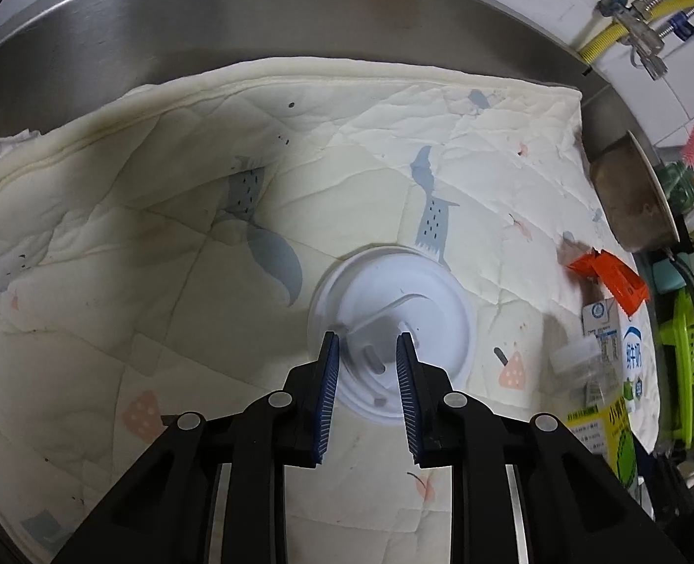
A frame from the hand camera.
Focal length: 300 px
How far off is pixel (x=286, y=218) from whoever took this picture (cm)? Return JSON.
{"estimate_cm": 14.9}
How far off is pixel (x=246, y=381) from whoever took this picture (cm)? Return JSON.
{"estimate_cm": 12.3}
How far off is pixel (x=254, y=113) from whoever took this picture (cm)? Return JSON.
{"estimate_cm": 10.6}
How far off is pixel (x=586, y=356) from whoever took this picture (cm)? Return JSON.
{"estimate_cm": 20.2}
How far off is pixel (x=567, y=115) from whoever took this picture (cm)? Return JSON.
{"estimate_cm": 29.1}
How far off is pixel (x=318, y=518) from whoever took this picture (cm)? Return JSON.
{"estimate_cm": 11.3}
